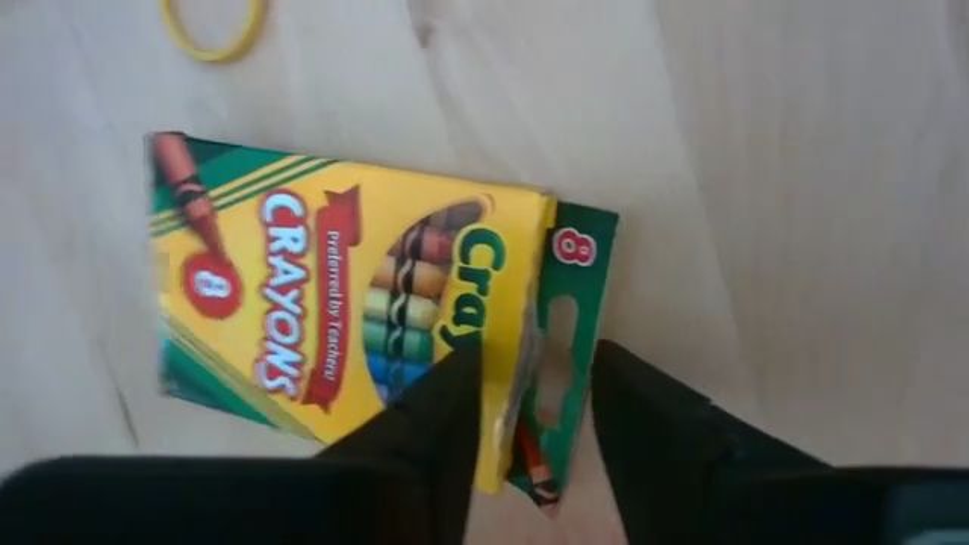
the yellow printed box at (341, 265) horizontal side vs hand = left
